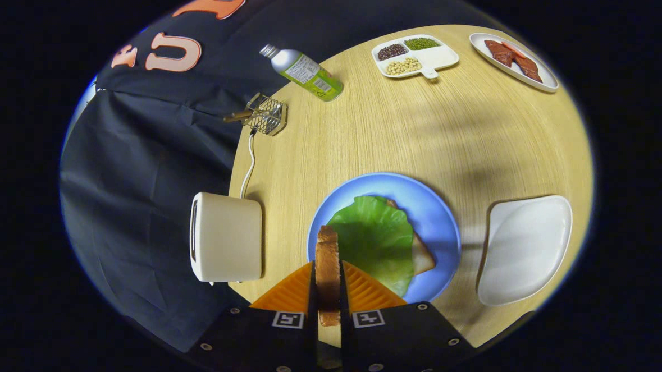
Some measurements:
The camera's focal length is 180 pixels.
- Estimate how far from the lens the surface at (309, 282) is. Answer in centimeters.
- around 10.6 centimeters
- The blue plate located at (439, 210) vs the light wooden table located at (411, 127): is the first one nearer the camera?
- yep
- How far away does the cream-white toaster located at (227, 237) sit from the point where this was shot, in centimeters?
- around 32.7 centimeters
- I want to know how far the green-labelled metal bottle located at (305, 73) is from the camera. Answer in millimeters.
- around 273 millimeters
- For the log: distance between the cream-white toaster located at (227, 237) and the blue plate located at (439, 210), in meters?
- around 0.379 meters
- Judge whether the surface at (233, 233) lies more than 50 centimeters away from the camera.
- nope
